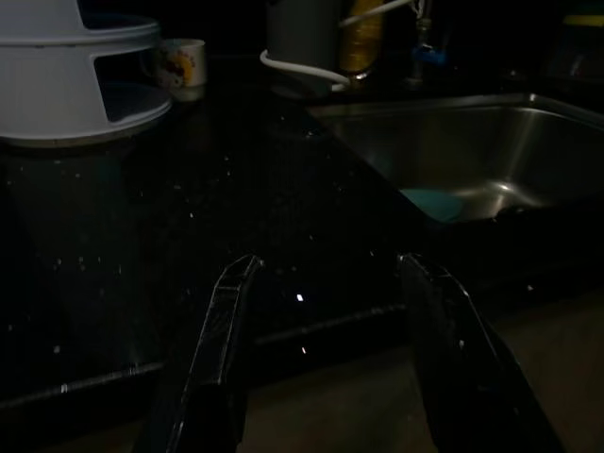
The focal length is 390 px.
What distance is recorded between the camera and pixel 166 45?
0.579 meters

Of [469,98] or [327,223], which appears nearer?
[327,223]

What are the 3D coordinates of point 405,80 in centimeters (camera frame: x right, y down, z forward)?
(19.7, -27.7, 75.0)

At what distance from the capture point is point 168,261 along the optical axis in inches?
10.80

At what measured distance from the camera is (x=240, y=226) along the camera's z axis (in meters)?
0.315

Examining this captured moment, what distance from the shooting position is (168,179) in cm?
38.5

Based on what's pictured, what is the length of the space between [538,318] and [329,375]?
17.6 centimetres

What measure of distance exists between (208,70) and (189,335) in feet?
2.221

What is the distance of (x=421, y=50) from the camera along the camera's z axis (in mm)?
711

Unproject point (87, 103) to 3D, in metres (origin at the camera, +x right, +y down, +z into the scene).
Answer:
(-0.245, -0.135, 0.433)

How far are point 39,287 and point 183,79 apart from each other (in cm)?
42.6

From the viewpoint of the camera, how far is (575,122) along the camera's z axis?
70.9 cm

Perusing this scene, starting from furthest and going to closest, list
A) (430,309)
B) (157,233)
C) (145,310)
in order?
(157,233) → (145,310) → (430,309)

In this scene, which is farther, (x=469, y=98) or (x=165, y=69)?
(x=469, y=98)

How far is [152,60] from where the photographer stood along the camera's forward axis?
57.8 centimetres

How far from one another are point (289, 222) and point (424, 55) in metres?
0.545

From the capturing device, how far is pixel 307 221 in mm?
325

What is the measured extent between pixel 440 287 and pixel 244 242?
0.226 meters

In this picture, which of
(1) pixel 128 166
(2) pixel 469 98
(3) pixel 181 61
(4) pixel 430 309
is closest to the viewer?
(4) pixel 430 309

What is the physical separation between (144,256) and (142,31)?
321 mm

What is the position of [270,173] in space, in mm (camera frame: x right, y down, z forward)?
(-36, -52, 405)

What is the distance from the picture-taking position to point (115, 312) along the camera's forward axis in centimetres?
23.2

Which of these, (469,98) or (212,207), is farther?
(469,98)
